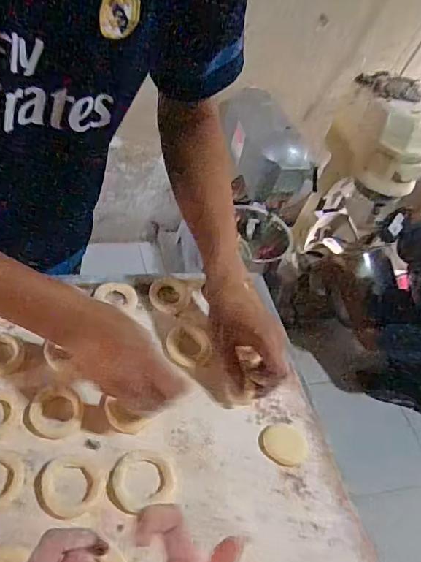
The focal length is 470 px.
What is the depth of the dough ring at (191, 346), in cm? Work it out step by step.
Opposite edges: (165, 346), (211, 346)
True span ≈ 6.3 cm
Span in the image = 211 - 165 = 46 px
Depth = focal length · true span / span in the image = 470 · 6.3 / 46 = 64.4 cm
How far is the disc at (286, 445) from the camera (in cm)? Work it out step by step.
Opposite edges: (259, 445), (308, 445)
True span ≈ 5.8 cm
Span in the image = 308 - 259 = 49 px
Depth = focal length · true span / span in the image = 470 · 5.8 / 49 = 55.6 cm
